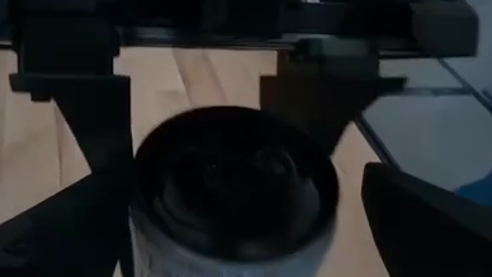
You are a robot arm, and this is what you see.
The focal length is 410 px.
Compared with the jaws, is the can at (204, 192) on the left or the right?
I'd say left.
